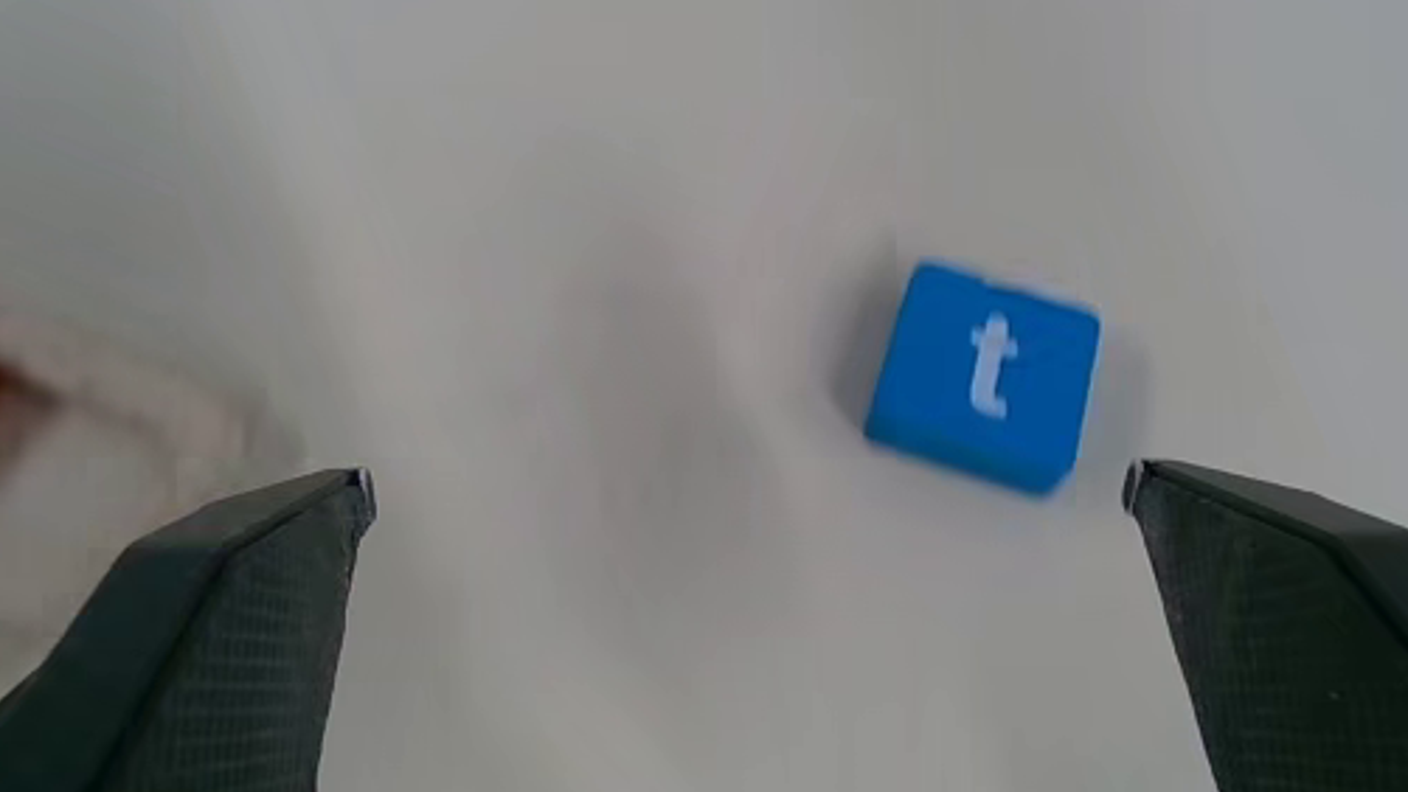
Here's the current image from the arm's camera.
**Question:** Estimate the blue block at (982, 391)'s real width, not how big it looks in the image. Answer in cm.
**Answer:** about 3.1 centimetres

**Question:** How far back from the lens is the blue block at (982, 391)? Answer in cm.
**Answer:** about 17.1 centimetres

